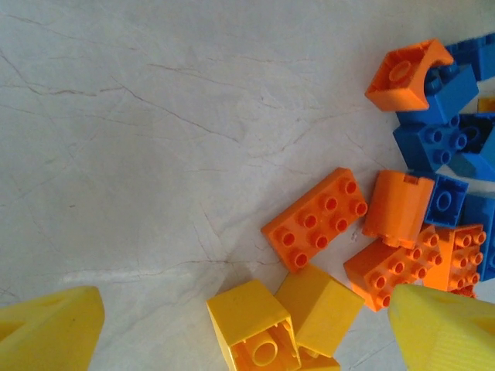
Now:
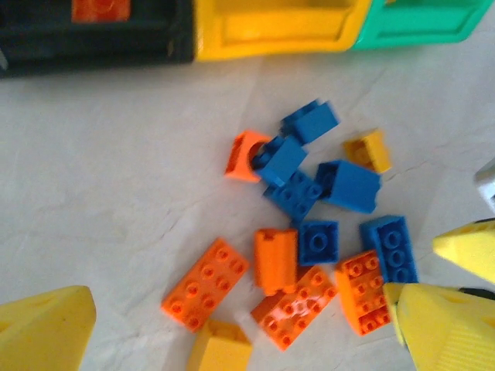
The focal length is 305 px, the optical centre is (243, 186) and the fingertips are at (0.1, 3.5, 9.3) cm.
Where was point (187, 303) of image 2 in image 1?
[298, 236]
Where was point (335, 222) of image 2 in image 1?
[465, 183]
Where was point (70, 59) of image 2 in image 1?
out of view
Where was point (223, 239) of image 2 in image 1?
[350, 171]
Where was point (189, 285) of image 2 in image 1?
[306, 216]
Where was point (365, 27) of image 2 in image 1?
out of view
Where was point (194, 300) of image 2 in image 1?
[308, 234]
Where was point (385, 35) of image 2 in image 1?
out of view
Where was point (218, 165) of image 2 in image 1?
[362, 80]
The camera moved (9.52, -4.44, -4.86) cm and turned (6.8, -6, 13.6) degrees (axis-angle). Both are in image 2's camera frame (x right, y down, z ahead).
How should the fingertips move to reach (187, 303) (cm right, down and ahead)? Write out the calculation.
Match in image 1: (298, 236)
Lens distortion: small
With the camera's turn undone = (298, 236) rotated by (-6.8, 6, -13.6) degrees = (349, 256)
Disparity in x = 349 - 187 = 162 px
Pixels from centre = 349 - 243 = 106 px
Depth = (focal length * move right - pixels from centre * move ahead) / disparity = (305 * 9.52 - 106 * (-4.86)) / 162 = (2903.6 - (-515.16)) / 162 = 3418.76 / 162 = 21.1 cm
Right of the camera = (x - centre x) * depth / focal length = (187 - 243) * 21.1 / 305 = -3.9 cm
Down from the camera = (y - centre y) * depth / focal length = (303 - 186) * 21.1 / 305 = 8.1 cm
From the fingertips = (right, down, depth) - fingertips = (-3.9, 8.1, 21.1) - (0.1, 3.5, 9.3) = (-4.0, 4.6, 11.8) cm
Would the fingertips close on that exact spot? no
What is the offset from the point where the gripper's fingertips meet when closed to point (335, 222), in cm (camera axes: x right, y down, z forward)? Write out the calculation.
Match in image 1: (465, 183)
Lens distortion: small
With the camera's turn undone = (465, 183) rotated by (-6.8, 6, -13.6) degrees = (513, 160)
Disparity in x = 513 - 335 = 178 px
Pixels from centre = 513 - 243 = 270 px
Depth = (focal length * move right - pixels from centre * move ahead) / disparity = (305 * 9.52 - 270 * (-4.86)) / 178 = (2903.6 - (-1312.2)) / 178 = 4215.8 / 178 = 23.7 cm
Right of the camera = (x - centre x) * depth / focal length = (335 - 243) * 23.7 / 305 = 7.1 cm
Down from the camera = (y - centre y) * depth / focal length = (222 - 186) * 23.7 / 305 = 2.8 cm
From the fingertips = (right, down, depth) - fingertips = (7.1, 2.8, 23.7) - (0.1, 3.5, 9.3) = (7.0, -0.7, 14.4) cm
Would the fingertips close on that exact spot? no
